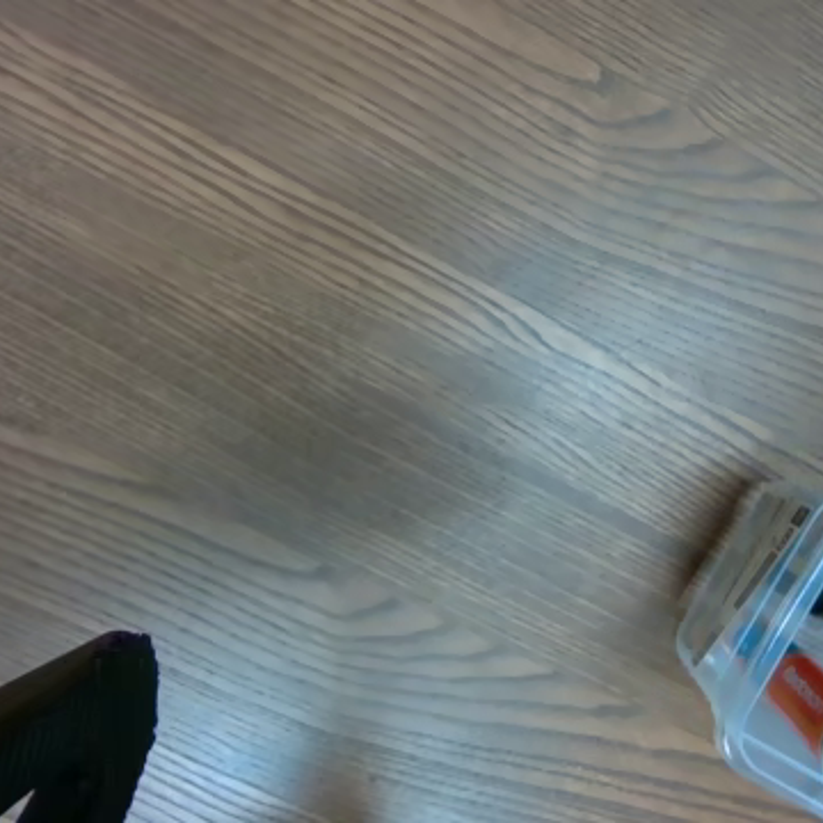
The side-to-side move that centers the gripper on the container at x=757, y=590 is 112mm to the right.
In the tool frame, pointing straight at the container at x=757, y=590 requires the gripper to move down.
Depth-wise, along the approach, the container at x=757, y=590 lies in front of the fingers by 193mm.
